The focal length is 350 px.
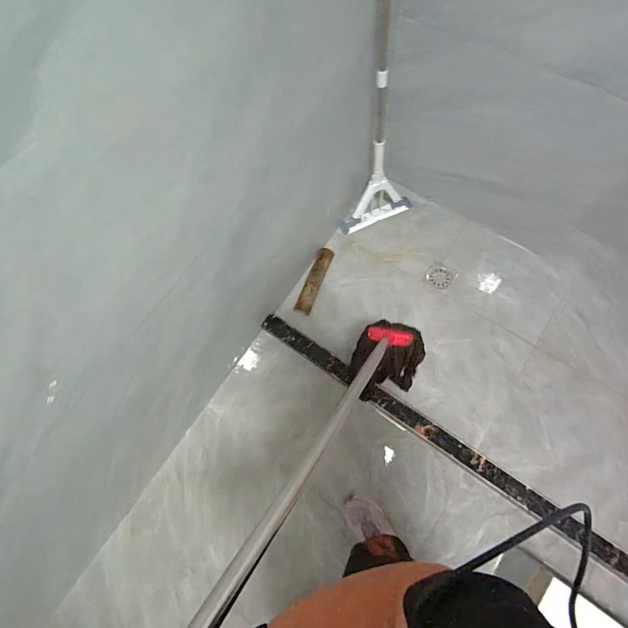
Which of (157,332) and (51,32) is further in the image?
(157,332)

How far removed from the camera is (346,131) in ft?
3.362

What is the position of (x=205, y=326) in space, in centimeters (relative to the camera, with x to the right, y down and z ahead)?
(-27.7, 3.3, 89.1)

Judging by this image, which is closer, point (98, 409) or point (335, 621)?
point (335, 621)

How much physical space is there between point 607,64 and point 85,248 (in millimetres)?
1268

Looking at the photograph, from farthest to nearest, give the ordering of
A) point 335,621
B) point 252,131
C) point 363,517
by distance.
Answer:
point 363,517
point 252,131
point 335,621

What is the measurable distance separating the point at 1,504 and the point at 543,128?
1.595 m

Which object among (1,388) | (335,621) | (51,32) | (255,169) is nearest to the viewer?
(335,621)

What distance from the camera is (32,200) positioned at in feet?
1.321

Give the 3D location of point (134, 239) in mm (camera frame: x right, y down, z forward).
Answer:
(-279, -116, 544)

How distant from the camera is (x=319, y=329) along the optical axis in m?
1.244

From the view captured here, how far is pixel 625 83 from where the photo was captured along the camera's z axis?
2.921 ft

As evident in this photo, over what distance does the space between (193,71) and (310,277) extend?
33.30 inches

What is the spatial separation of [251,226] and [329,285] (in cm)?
51.9

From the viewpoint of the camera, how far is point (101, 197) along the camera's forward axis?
0.467 metres

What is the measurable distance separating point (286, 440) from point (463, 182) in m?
1.101

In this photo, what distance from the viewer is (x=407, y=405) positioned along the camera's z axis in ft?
3.654

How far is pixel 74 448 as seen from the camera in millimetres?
748

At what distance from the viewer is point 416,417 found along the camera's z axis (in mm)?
1105

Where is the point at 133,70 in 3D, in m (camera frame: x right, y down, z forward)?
(-0.218, -0.295, 0.423)

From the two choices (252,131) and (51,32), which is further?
(252,131)

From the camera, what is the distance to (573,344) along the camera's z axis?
1187 mm

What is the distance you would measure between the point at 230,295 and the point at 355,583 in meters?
0.750
